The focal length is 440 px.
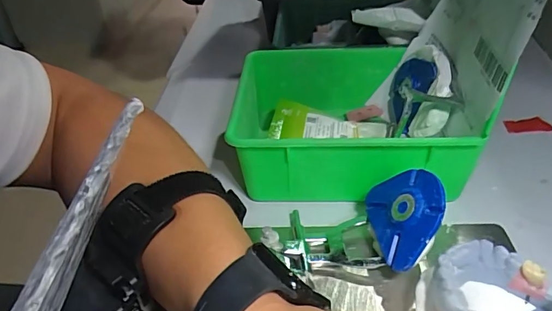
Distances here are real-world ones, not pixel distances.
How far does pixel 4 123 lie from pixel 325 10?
1.282 feet

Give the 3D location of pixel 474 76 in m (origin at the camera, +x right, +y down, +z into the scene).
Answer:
(0.136, -0.054, 0.301)

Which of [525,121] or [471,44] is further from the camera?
[525,121]

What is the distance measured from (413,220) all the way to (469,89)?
11.6cm

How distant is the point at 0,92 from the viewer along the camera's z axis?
25.5 centimetres

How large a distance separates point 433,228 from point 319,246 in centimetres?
7.9

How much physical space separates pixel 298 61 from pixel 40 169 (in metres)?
0.231

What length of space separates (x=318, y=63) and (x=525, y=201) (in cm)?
20.3

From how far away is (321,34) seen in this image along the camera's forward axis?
523mm

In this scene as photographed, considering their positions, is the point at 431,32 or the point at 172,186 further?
the point at 431,32

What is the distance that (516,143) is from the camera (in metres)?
0.378

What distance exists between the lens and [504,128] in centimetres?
39.6

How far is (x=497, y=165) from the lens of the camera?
0.352m

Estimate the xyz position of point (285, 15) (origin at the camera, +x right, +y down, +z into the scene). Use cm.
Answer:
(1.2, -17.8, 55.9)

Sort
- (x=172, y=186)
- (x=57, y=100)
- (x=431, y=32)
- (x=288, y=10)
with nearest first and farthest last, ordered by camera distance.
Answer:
(x=172, y=186) → (x=57, y=100) → (x=431, y=32) → (x=288, y=10)

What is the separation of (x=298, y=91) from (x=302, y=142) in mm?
145

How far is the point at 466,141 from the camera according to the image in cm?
27.8

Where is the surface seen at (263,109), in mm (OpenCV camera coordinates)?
(-13, -46, 437)

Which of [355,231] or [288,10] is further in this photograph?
[288,10]

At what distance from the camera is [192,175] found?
0.844 feet

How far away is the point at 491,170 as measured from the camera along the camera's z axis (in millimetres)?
346

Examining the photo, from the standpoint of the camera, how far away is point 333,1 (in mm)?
528

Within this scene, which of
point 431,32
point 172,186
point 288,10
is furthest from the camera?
point 288,10
